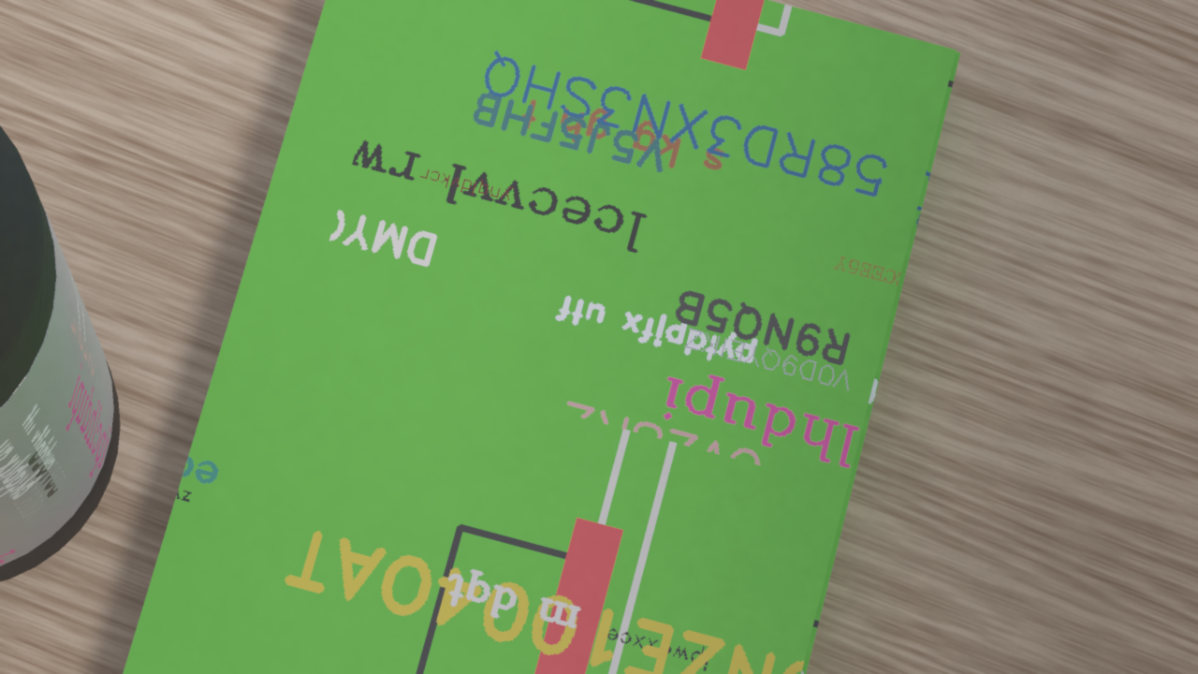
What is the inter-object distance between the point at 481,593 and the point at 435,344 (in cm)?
4.9

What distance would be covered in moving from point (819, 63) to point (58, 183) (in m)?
0.153

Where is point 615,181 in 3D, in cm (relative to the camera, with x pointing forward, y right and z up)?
(65.6, 0.3, 3.0)

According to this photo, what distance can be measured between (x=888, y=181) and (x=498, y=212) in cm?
7.7

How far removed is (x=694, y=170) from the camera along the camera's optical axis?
65.7cm

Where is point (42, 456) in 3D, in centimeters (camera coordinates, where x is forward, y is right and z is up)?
(58.8, -9.7, -2.1)

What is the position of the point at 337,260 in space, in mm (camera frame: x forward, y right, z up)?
(649, -51, 15)

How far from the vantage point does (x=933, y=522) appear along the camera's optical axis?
0.662m

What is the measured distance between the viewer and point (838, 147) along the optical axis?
65.9 cm

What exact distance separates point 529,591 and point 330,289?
70 millimetres

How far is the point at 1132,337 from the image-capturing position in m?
0.673

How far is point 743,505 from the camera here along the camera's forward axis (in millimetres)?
641

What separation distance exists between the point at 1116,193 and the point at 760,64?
0.079 metres

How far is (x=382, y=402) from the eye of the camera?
643 mm

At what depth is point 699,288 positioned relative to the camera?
651 millimetres

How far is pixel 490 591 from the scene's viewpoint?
2.083ft

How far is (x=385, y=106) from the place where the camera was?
25.87 inches

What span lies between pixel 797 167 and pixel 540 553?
0.092m
